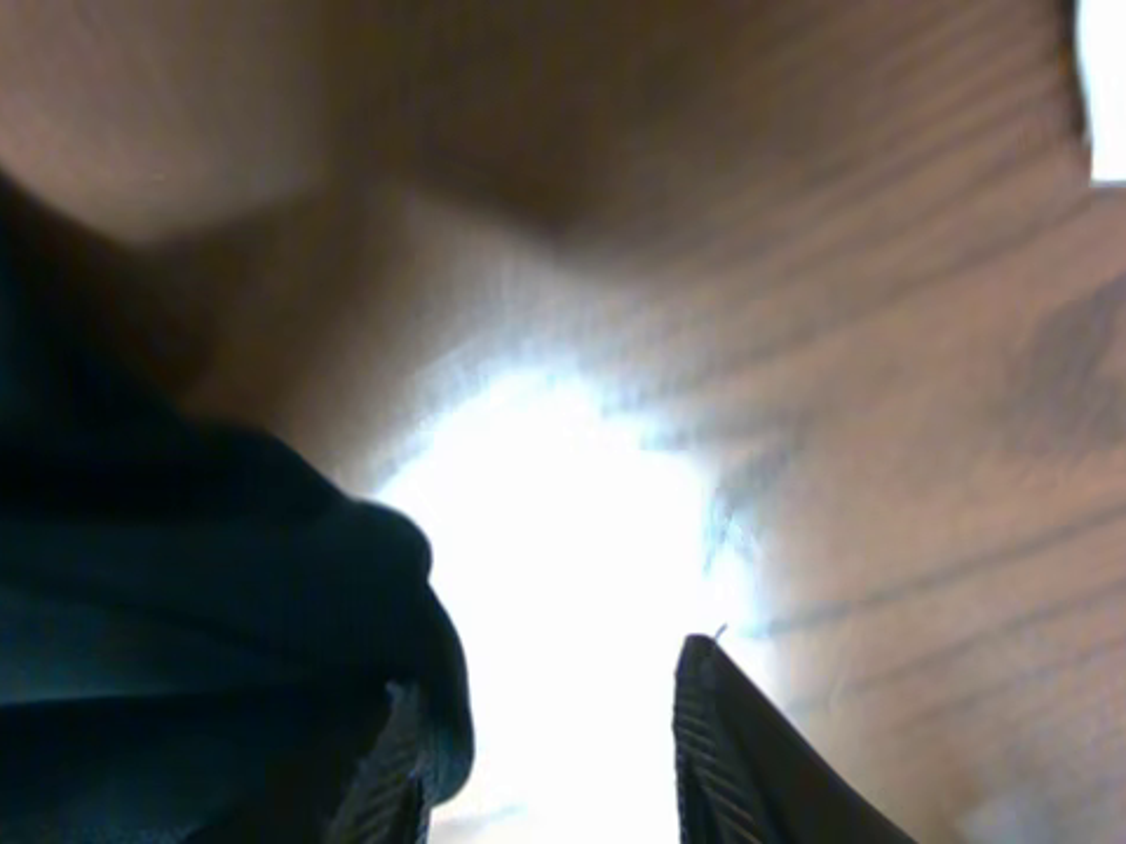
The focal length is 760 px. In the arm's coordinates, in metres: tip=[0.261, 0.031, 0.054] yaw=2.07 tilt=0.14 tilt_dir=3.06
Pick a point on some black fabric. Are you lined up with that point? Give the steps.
Black fabric: at (120, 608)
Where the gripper would land: (533, 482)
Offset right in the picture ≈ -0.083 m
Offset up in the picture ≈ -0.021 m
Picture right, in the arm's axes = (cos(yaw), sin(yaw)) = (cos(2.07), sin(2.07)) = (-0.479, 0.878)
Picture up, in the arm's axes = (-sin(yaw), cos(yaw)) = (-0.878, -0.479)
Move = offset right * picture right + offset up * picture up = -0.083 * (-0.479, 0.878) + (-0.021) * (-0.878, -0.479) = (0.058, -0.063) m
Target = tip + move = (0.261, 0.031) + (0.058, -0.063) = (0.319, -0.032) m
Length of the move = sqrt(0.058^2 + (-0.063)^2) = 0.086 m
Lined up (within 0.02 m)? 0.086 >= 0.02, so no
